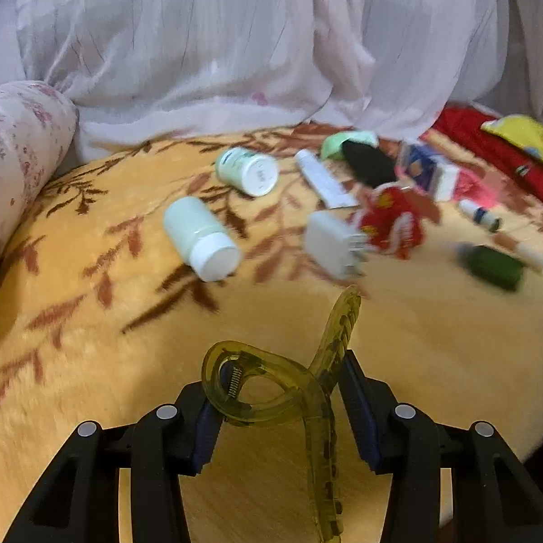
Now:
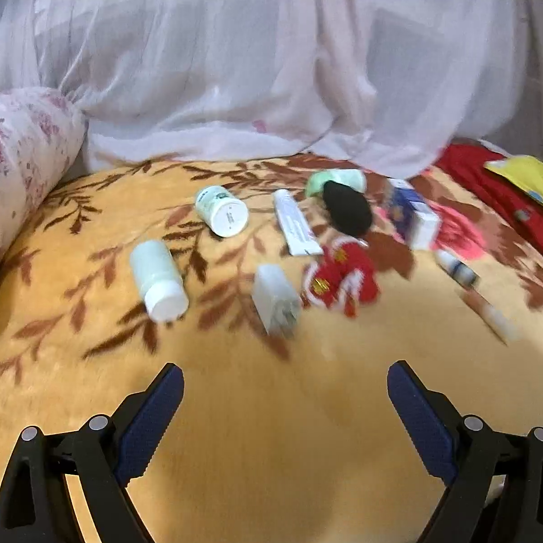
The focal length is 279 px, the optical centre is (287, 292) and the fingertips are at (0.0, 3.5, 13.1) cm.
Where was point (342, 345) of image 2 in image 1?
[409, 280]
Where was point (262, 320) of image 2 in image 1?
[324, 267]
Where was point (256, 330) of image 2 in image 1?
[321, 276]
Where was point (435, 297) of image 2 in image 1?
[469, 239]
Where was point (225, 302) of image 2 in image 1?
[276, 255]
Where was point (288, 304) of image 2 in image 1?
[355, 243]
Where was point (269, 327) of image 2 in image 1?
[336, 271]
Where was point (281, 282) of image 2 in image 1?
[340, 224]
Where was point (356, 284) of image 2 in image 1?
[406, 225]
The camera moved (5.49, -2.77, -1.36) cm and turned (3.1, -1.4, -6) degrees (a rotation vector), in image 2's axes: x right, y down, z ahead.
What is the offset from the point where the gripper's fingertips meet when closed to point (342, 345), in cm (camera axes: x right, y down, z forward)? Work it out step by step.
Match in image 1: (409, 280)
Lens distortion: too large to triangulate
Depth ≈ 20.4 cm
Right of the camera = (x - centre x) × depth / focal length = (342 - 287) × 20.4 / 279 = 4.0 cm
Down from the camera = (y - centre y) × depth / focal length = (345 - 292) × 20.4 / 279 = 3.9 cm
Offset = (right, down, depth) - fingertips = (4.0, 3.9, 20.4) - (0.0, 3.5, 13.1) = (4.0, 0.4, 7.3) cm
Would closing now pinch that exact spot? no
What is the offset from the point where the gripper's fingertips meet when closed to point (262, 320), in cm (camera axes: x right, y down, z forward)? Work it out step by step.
Match in image 1: (324, 267)
Lens distortion: small
With the camera's turn undone = (324, 267) rotated by (-3.1, 1.4, 6) degrees = (332, 286)
Shift in x = 332 - 262 = 70 px
Pixels from centre = 332 - 287 = 45 px
Depth = (focal length × move right - pixels from centre × move ahead) / shift = (279 × 5.49 - 45 × (-1.36)) / 70 = (1531.71 - (-61.2)) / 70 = 1592.91 / 70 = 22.8 cm
Right of the camera = (x - centre x) × depth / focal length = (262 - 287) × 22.8 / 279 = -2.0 cm
Down from the camera = (y - centre y) × depth / focal length = (320 - 292) × 22.8 / 279 = 2.3 cm
Offset = (right, down, depth) - fingertips = (-2.0, 2.3, 22.8) - (0.0, 3.5, 13.1) = (-2.0, -1.2, 9.7) cm
Would closing now pinch that exact spot? no
